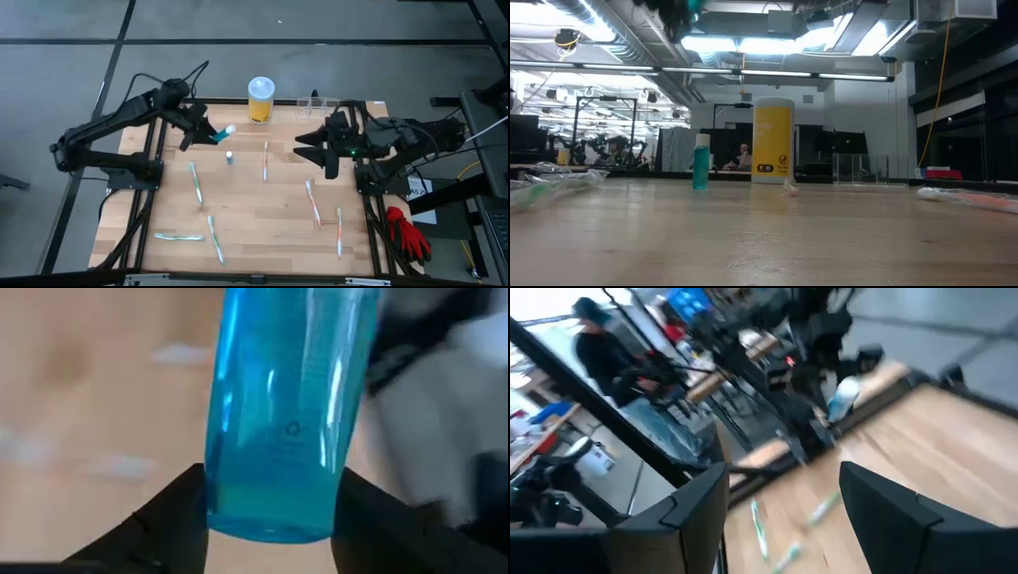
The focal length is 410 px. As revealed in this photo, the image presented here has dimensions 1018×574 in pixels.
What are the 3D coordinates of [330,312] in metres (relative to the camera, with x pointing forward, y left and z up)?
(0.082, -0.015, 0.024)

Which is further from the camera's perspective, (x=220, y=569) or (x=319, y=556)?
(x=319, y=556)

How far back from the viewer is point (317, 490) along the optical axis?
0.288 ft

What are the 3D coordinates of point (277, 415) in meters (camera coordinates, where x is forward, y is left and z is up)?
(0.085, -0.005, 0.003)

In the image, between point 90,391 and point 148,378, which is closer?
point 90,391

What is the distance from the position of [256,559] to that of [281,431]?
37.2cm

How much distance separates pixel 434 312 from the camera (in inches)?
33.38

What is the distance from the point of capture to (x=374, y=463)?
615 millimetres

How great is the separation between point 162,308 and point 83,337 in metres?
0.141

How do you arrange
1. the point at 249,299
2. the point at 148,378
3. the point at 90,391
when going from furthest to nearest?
the point at 148,378
the point at 90,391
the point at 249,299

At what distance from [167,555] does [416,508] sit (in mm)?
562

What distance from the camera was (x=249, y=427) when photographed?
8.6 cm

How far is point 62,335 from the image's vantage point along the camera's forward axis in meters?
0.471

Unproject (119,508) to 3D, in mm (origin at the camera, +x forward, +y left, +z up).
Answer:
(392, 130, -74)

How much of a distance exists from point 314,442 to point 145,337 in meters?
0.493

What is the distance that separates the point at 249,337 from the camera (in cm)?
8.5

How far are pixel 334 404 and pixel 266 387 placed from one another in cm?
1.5

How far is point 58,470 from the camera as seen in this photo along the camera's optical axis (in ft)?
1.252

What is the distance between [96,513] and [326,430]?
34.2 centimetres

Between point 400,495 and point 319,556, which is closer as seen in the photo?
point 319,556

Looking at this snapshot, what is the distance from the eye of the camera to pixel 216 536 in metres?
0.426

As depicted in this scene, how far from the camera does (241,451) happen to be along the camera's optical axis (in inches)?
3.43

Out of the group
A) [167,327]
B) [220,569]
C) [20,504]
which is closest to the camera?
[20,504]
